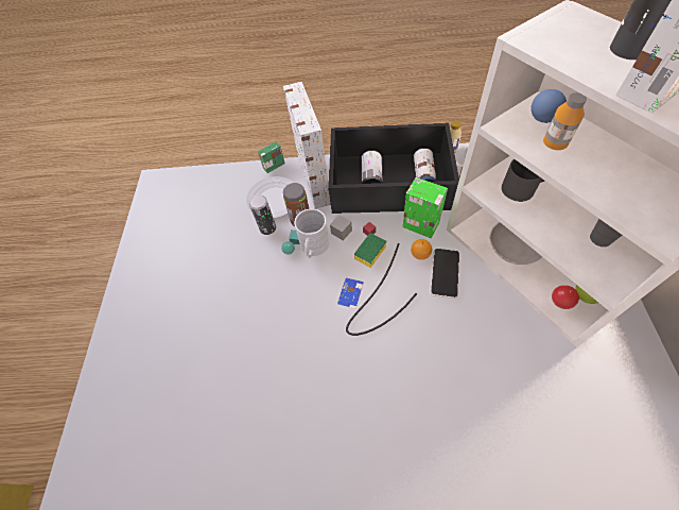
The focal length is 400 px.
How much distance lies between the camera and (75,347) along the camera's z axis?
175.8 centimetres

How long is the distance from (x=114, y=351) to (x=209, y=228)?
1.442 ft

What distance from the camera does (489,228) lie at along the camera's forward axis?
1.179m

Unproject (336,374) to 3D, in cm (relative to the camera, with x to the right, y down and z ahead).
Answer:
(-0.7, 29.9, 99.9)

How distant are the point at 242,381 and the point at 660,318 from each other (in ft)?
3.446

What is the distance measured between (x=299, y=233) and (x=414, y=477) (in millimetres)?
656

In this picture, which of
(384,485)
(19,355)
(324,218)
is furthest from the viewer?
(19,355)

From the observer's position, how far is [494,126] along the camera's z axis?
862 millimetres

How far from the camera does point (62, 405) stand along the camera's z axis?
1628mm

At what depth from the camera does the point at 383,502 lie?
2.786 ft

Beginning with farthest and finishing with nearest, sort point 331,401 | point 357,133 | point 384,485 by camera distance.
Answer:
1. point 357,133
2. point 331,401
3. point 384,485

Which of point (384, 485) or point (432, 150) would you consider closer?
point (384, 485)

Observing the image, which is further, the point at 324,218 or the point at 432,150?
the point at 432,150

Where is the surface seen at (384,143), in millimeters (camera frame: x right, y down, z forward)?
(152, -374, 1344)

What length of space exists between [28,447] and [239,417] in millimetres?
1188

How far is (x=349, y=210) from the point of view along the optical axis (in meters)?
1.257

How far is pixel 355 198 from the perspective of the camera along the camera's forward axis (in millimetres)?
1204

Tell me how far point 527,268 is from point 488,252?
11.1 centimetres

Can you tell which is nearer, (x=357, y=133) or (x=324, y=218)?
(x=324, y=218)

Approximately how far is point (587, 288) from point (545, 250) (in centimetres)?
11.6

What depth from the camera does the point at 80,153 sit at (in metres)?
2.436

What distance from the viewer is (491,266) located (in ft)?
3.651

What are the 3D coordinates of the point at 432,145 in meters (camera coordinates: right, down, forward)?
(0.313, -0.370, 1.343)
